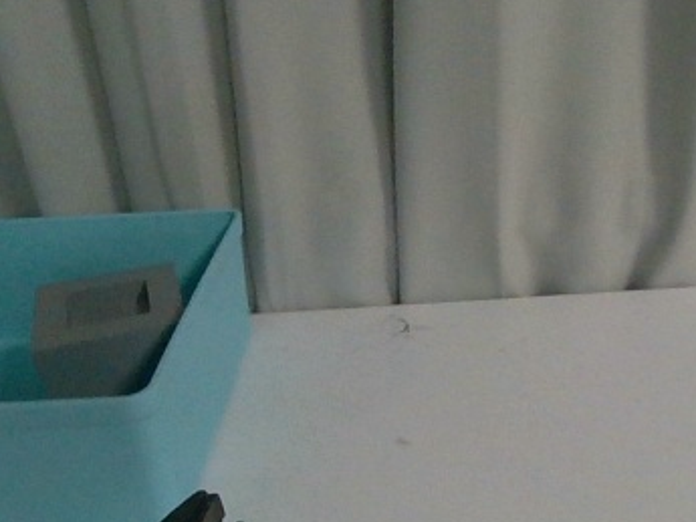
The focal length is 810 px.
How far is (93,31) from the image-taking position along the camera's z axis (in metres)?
0.576

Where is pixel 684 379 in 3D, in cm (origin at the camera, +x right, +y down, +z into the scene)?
(24.2, 8.5, 54.9)

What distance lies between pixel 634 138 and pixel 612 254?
102 millimetres

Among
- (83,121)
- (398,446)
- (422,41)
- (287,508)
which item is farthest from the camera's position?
(83,121)

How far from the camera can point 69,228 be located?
2.056 feet

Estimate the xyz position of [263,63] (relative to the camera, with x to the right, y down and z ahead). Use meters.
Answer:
(-0.056, -0.135, 0.572)

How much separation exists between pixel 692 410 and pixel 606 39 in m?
0.272

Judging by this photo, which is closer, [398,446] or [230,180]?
[398,446]

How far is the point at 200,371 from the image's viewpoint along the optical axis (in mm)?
508

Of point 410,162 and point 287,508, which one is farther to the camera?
point 410,162

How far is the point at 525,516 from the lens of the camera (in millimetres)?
451

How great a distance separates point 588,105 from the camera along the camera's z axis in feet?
1.961

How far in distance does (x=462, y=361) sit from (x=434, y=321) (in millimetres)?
62

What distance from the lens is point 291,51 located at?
1.881 ft

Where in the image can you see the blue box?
(29, 452)

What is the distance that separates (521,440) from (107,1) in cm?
39.7

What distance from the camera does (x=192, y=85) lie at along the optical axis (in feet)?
1.915

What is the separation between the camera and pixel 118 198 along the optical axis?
2.107ft
